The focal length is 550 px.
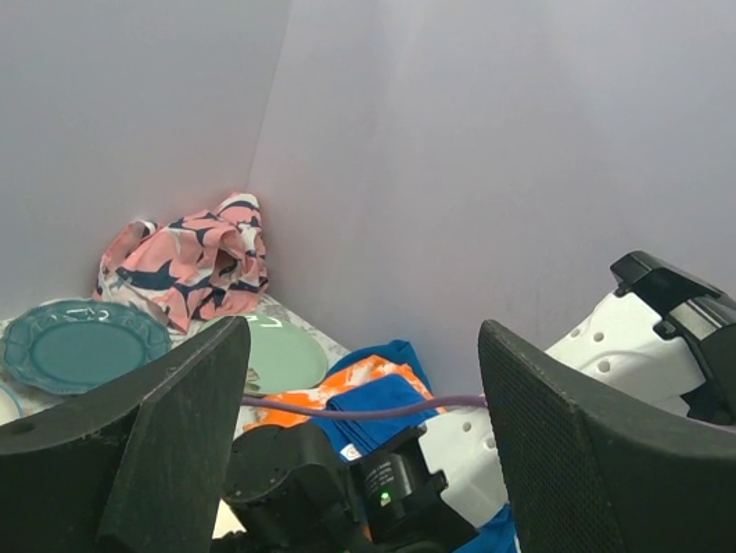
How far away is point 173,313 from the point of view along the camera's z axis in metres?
0.814

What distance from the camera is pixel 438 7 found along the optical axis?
760 mm

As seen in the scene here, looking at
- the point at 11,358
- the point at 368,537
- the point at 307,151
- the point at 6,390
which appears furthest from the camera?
the point at 307,151

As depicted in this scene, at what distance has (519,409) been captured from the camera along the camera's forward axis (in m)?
0.110

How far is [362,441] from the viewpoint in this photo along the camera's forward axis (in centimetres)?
61.8

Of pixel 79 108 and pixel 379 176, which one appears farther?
pixel 379 176

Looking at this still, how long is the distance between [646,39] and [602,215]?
0.699ft

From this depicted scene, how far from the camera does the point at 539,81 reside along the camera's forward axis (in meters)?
0.705

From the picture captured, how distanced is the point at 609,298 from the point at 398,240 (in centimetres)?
52.7

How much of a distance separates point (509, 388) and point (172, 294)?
77.5cm

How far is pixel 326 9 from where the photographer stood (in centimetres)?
86.0

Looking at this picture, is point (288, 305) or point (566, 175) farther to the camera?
point (288, 305)

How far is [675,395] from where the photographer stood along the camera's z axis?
0.342m

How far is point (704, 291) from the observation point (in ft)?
1.185

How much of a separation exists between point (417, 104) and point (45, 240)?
0.568 metres

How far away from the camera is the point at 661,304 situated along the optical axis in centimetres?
35.4

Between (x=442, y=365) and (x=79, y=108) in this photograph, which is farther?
(x=442, y=365)

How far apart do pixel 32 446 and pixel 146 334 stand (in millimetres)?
753

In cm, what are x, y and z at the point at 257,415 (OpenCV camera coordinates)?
(-14.3, 17.8, 70.3)

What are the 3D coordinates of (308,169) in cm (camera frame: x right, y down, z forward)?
(-10.4, -18.6, 94.3)

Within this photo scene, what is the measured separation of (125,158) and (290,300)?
1.250 ft

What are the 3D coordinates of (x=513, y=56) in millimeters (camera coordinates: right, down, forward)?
(194, -294, 717)

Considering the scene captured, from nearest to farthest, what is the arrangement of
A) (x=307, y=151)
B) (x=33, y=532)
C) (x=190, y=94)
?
(x=33, y=532) < (x=190, y=94) < (x=307, y=151)
